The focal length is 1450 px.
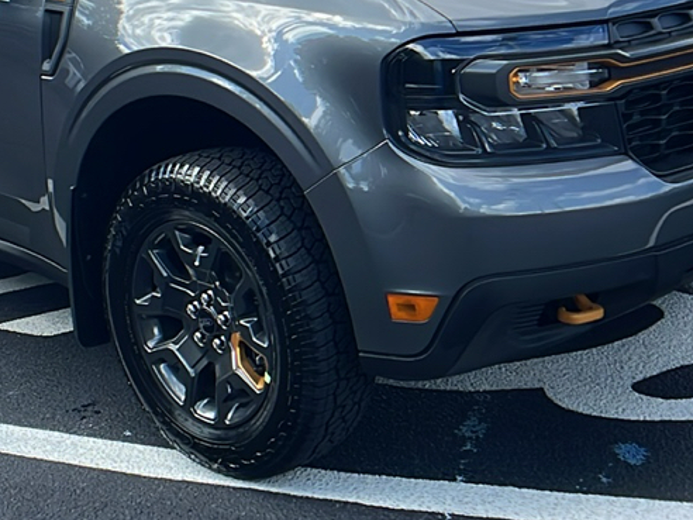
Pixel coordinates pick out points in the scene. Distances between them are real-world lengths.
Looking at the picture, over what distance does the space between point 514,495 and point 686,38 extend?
116 cm

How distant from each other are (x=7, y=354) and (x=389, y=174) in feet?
6.48

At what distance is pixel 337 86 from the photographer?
10.3 ft

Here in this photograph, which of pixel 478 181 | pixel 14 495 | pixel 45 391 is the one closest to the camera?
pixel 478 181

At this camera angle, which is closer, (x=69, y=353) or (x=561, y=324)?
(x=561, y=324)

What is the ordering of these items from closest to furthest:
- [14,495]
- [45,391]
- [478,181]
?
[478,181]
[14,495]
[45,391]

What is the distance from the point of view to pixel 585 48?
312cm

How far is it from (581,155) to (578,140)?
0.12 feet

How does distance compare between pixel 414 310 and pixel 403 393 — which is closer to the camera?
pixel 414 310

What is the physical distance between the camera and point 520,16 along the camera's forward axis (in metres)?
3.09

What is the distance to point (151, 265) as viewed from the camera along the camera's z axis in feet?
12.1

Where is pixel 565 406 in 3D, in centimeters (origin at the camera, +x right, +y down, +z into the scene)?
(60, 40, 406)

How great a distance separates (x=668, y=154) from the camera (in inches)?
132

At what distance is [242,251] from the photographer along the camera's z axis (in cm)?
336

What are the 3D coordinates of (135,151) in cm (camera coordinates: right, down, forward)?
(-56, -29, 381)

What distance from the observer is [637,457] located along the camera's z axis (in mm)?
3735

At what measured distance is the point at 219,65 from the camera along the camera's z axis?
3.36 m

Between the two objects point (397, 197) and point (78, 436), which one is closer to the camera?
point (397, 197)

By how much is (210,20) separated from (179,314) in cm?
77

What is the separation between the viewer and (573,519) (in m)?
3.44

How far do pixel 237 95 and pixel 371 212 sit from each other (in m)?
0.45

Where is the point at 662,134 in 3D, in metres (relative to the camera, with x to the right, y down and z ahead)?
(0.72, -0.29, 3.31)

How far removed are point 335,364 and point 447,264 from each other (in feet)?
1.40
